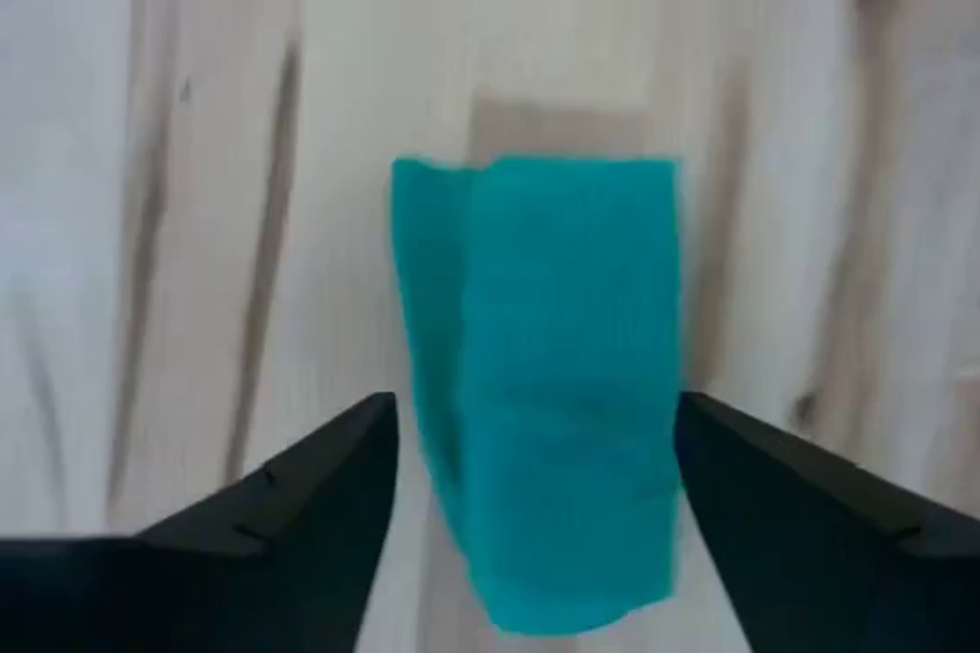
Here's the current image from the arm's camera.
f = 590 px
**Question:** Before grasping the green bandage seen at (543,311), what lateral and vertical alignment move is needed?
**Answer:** Left by 0.000 meters; up by 0.020 meters.

